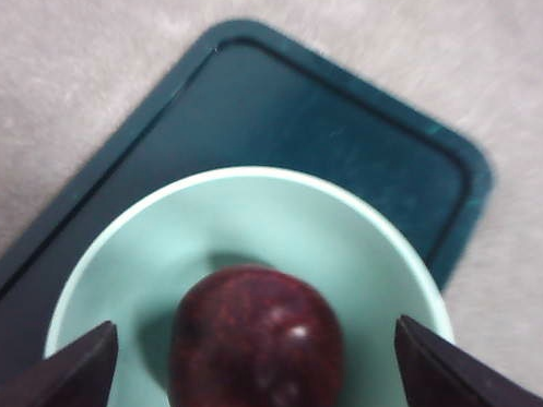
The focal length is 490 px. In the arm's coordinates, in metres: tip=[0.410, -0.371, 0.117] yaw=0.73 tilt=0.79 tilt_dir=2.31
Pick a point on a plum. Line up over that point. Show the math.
Plum: pixel (258, 361)
Where the gripper would land: (263, 350)
Offset right in the picture ≈ -0.002 m
Offset up in the picture ≈ -0.004 m
Picture right, in the arm's axes = (cos(yaw), sin(yaw)) = (cos(0.73), sin(0.73)) = (0.745, 0.667)
Picture up, in the arm's axes = (-sin(yaw), cos(yaw)) = (-0.667, 0.745)
Move = offset right × picture right + offset up × picture up = -0.002 × (0.745, 0.667) + (-0.004) × (-0.667, 0.745) = (0.001, -0.004) m
Goal = tip + move = (0.410, -0.371) + (0.001, -0.004) = (0.411, -0.375) m
Distance to move = √(0.001² + (-0.004)²) = 0.004 m
Lined up before moving (within 0.02 m)? 0.004 < 0.02, so yes
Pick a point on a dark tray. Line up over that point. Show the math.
Dark tray: pixel (283, 104)
Where the gripper would land: (263, 350)
Offset right in the picture ≈ 0.011 m
Offset up in the picture ≈ 0.130 m
Picture right, in the arm's axes = (cos(yaw), sin(yaw)) = (cos(0.73), sin(0.73)) = (0.745, 0.667)
Picture up, in the arm's axes = (-sin(yaw), cos(yaw)) = (-0.667, 0.745)
Move = offset right × picture right + offset up × picture up = 0.011 × (0.745, 0.667) + 0.130 × (-0.667, 0.745) = (-0.079, 0.104) m
Goal = tip + move = (0.410, -0.371) + (-0.079, 0.104) = (0.331, -0.267) m
Distance to move = √((-0.079)² + 0.104²) = 0.131 m
Lined up before moving (within 0.02 m)? 0.131 ≥ 0.02, so no
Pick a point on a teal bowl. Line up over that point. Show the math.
Teal bowl: pixel (359, 258)
Where the gripper would land: (263, 350)
Offset right in the picture ≈ 0.037 m
Offset up in the picture ≈ 0.038 m
Picture right, in the arm's axes = (cos(yaw), sin(yaw)) = (cos(0.73), sin(0.73)) = (0.745, 0.667)
Picture up, in the arm's axes = (-sin(yaw), cos(yaw)) = (-0.667, 0.745)
Move = offset right × picture right + offset up × picture up = 0.037 × (0.745, 0.667) + 0.038 × (-0.667, 0.745) = (0.002, 0.053) m
Goal = tip + move = (0.410, -0.371) + (0.002, 0.053) = (0.412, -0.318) m
Distance to move = √(0.002² + 0.053²) = 0.053 m
Lined up before moving (within 0.02 m)? 0.053 ≥ 0.02, so no
